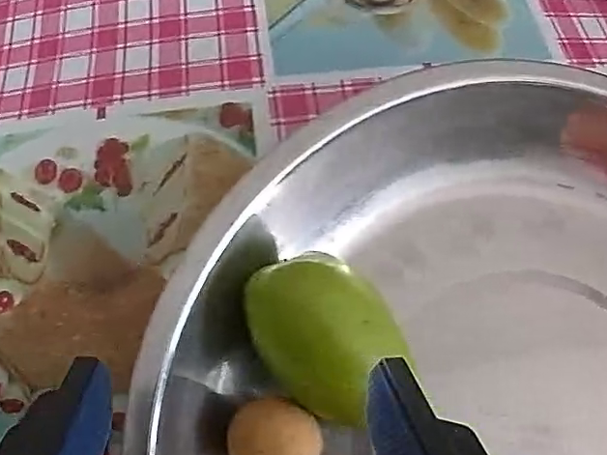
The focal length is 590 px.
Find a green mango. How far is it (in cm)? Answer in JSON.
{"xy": [320, 325], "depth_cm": 14.9}
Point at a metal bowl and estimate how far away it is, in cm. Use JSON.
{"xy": [599, 295], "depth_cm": 17.4}
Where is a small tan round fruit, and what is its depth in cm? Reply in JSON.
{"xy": [272, 439], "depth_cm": 15.1}
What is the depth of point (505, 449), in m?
0.161
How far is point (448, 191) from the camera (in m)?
0.189
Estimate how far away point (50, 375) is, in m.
0.184
